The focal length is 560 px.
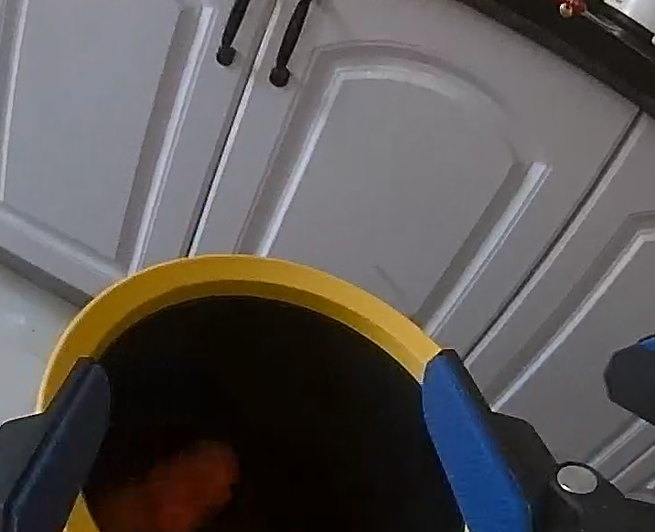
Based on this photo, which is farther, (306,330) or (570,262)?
(570,262)

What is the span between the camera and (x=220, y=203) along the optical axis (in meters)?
0.68

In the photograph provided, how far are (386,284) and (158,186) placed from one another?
1.014 feet

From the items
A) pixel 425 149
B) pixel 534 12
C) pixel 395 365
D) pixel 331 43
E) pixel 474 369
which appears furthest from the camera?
pixel 474 369

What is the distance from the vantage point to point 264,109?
595 mm

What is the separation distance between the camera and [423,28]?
514mm

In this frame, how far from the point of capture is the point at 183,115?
24.26 inches

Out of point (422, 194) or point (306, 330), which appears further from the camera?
point (422, 194)

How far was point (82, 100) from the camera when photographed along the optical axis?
24.58 inches

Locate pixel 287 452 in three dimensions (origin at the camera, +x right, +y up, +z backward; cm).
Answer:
(-3.1, -16.1, -46.5)

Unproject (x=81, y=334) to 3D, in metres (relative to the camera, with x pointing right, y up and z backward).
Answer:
(-0.130, -0.038, -0.280)

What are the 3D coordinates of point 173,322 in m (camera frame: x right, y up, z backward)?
(-0.098, -0.037, -0.350)

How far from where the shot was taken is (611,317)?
0.66 m

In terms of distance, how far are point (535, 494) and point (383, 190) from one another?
0.56m

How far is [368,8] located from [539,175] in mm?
252

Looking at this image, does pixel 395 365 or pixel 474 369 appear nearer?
pixel 395 365

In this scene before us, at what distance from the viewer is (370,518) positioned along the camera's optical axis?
39.8cm

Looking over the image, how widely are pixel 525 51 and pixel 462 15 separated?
0.07 m

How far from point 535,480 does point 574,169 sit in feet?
1.81

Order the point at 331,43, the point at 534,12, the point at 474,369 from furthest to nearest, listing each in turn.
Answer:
the point at 474,369, the point at 331,43, the point at 534,12

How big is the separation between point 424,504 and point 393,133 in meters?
0.38

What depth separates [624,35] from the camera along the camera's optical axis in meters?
0.77

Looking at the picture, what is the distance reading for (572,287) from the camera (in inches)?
25.58
